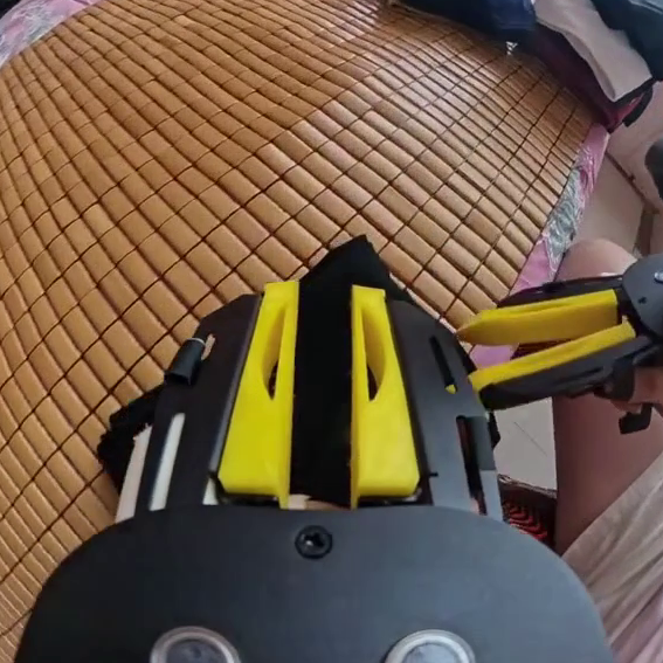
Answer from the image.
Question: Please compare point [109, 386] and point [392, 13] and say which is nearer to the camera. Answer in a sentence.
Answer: Of the two, point [109, 386] and point [392, 13], the one nearest the camera is point [109, 386].

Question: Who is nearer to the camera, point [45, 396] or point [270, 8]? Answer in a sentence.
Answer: In the depth comparison of point [45, 396] and point [270, 8], the closer one is point [45, 396].

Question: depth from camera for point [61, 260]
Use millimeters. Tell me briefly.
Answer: The picture puts point [61, 260] at a depth of 324 mm.

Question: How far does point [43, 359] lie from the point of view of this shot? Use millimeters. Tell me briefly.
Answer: The distance from the camera to point [43, 359] is 299 mm.

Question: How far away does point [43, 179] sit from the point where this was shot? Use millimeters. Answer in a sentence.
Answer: From where the picture was taken, point [43, 179] is about 335 mm away.

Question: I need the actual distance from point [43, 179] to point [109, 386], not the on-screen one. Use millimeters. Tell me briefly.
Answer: Straight-line distance, point [43, 179] to point [109, 386]: 332 mm.

